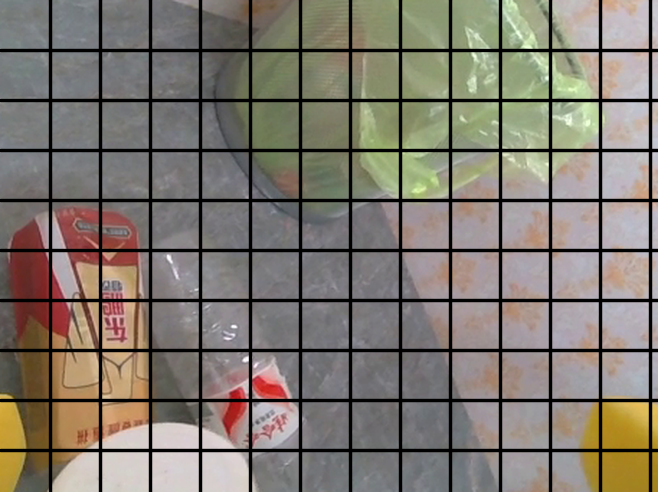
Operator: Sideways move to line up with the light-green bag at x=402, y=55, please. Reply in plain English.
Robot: To be in line with the light-green bag at x=402, y=55, the fingertips should slide 2.9 inches to the right.
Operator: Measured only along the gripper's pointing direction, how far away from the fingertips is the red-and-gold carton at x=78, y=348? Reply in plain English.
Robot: The along-axis distance from the fingertips to the red-and-gold carton at x=78, y=348 works out to 6.5 inches.
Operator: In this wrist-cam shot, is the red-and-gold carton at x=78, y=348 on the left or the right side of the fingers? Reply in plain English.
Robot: For alignment with the red-and-gold carton at x=78, y=348, the direction of travel is left.
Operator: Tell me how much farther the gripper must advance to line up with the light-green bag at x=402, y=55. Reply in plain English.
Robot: The forward distance from the fingertips along the gripper's pointing direction to the light-green bag at x=402, y=55 is 14.4 inches.
